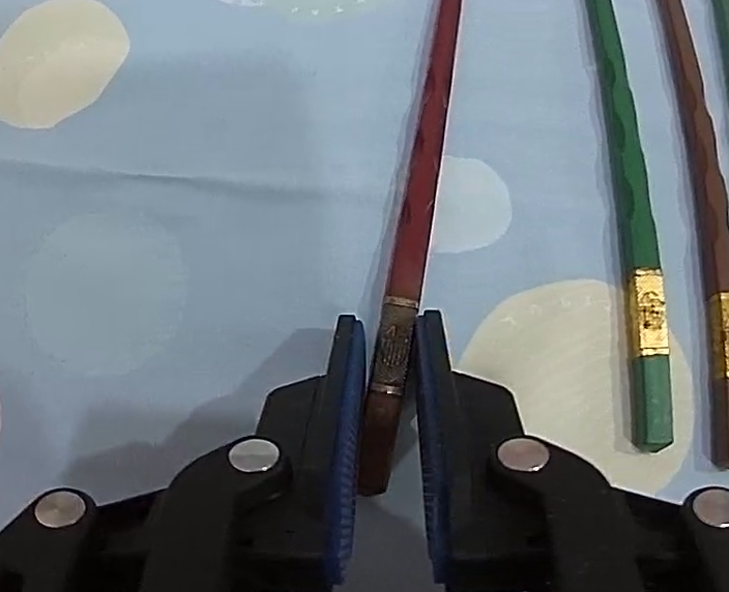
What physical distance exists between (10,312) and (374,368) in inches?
3.36

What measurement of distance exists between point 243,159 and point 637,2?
122 millimetres

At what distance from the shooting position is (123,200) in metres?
0.14

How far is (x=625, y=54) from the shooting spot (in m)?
0.15

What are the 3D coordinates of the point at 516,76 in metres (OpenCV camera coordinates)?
(0.039, -0.055, 0.152)

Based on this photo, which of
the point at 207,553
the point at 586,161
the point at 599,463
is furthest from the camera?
the point at 586,161

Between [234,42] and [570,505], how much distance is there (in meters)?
0.14

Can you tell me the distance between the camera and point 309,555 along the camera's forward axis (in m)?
0.07

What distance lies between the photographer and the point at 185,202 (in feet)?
0.47

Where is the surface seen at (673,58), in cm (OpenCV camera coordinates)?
(8.6, -6.3, 15.2)

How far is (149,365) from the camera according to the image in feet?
0.43

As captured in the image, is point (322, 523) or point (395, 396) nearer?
point (322, 523)

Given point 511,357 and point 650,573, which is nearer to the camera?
point 650,573

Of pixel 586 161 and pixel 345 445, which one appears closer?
pixel 345 445

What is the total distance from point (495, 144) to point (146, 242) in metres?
0.09

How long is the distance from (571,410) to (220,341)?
7.4 cm

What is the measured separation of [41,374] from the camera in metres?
0.13

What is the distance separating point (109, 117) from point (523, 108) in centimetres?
10.6

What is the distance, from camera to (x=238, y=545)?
7.1 centimetres

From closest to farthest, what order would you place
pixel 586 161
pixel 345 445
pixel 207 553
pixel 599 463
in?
pixel 207 553 → pixel 345 445 → pixel 599 463 → pixel 586 161

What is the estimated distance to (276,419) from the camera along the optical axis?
9.7 cm

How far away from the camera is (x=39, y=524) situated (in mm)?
70

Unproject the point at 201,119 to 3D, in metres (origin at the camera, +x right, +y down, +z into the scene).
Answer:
(-0.041, -0.042, 0.149)
